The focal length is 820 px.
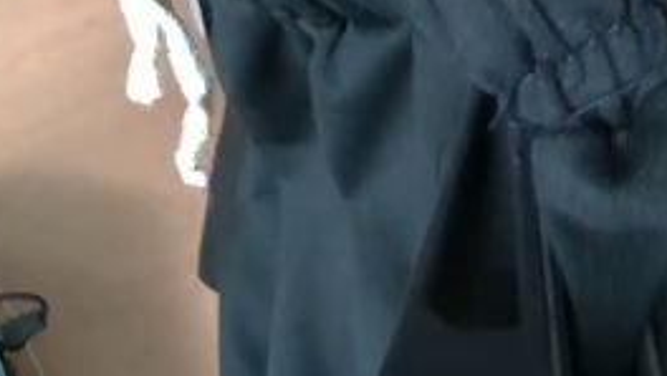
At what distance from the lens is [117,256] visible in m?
1.25

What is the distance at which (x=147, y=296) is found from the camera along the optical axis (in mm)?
1242

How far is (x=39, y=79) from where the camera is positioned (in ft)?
4.25

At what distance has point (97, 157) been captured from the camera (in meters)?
1.28

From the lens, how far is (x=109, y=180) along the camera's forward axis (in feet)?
4.18

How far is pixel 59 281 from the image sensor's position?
1231 millimetres
